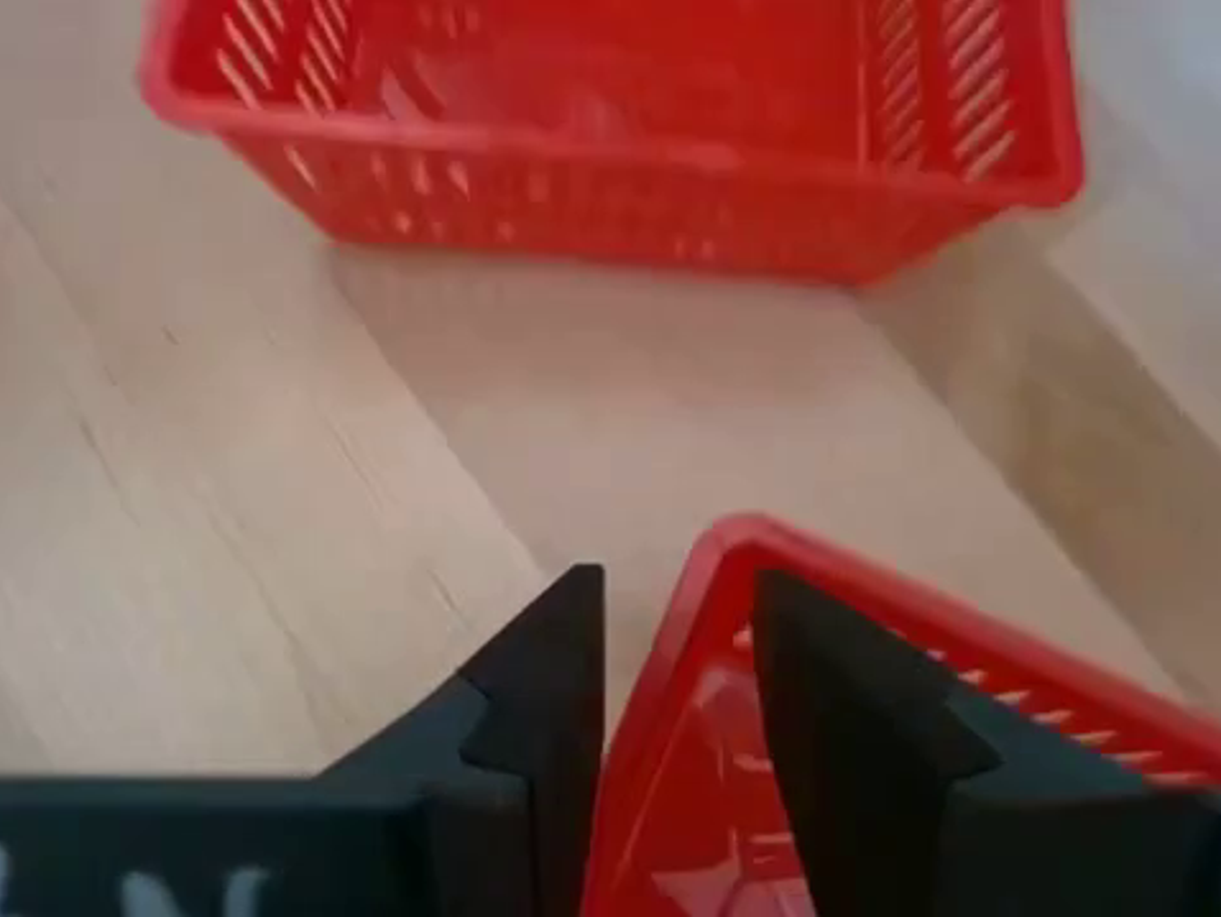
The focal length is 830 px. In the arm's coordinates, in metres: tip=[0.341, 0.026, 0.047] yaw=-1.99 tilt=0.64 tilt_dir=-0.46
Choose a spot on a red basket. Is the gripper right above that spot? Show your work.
Red basket: at (790, 136)
Going straight down, the gripper lands at: (653, 631)
Gap right in the image ≈ 0.036 m
Gap up in the image ≈ 0.121 m
Image right, in the arm's axes = (cos(yaw), sin(yaw)) = (cos(-1.99), sin(-1.99)) = (-0.407, -0.913)
Image up, in the arm's axes = (-sin(yaw), cos(yaw)) = (0.913, -0.407)
Move = gap right × image right + gap up × image up = 0.036 × (-0.407, -0.913) + 0.121 × (0.913, -0.407) = (0.096, -0.082) m
Goal = tip + move = (0.341, 0.026) + (0.096, -0.082) = (0.437, -0.056) m
Length of the move = √(0.096² + (-0.082)²) = 0.126 m
Lined up (within 0.02 m)? 0.126 ≥ 0.02, so no
